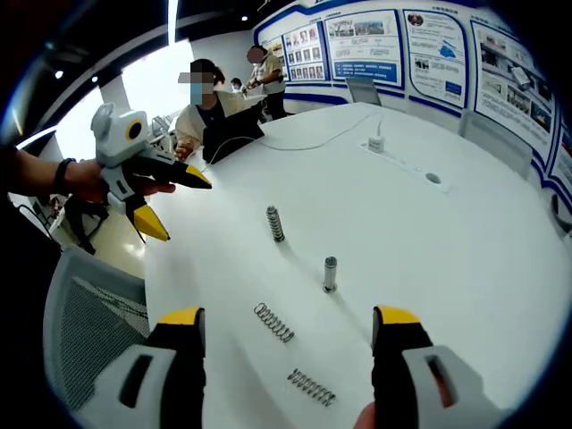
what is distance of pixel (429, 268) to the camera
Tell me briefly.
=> Roughly 193 millimeters.
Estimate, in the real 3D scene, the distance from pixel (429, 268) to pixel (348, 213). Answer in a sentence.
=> I get 153 millimeters.
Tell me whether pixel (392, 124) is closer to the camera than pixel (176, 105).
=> yes
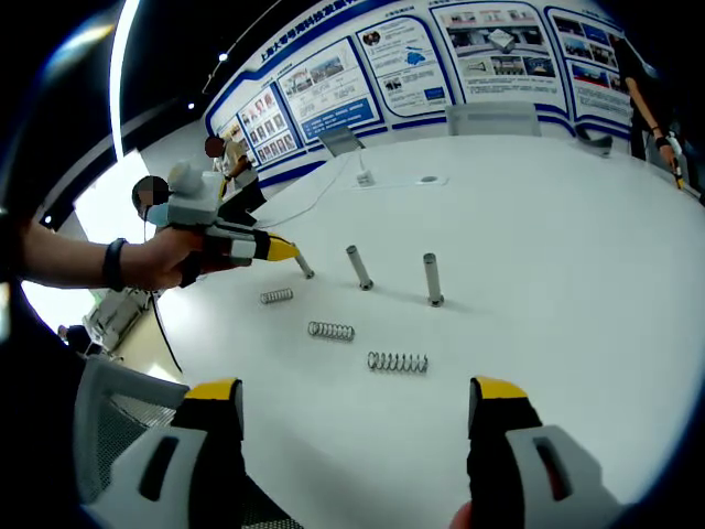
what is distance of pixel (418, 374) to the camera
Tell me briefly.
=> Roughly 176 millimeters.
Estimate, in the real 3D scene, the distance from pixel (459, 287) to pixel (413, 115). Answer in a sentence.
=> I get 2188 millimeters.
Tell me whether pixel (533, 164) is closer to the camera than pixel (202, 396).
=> no
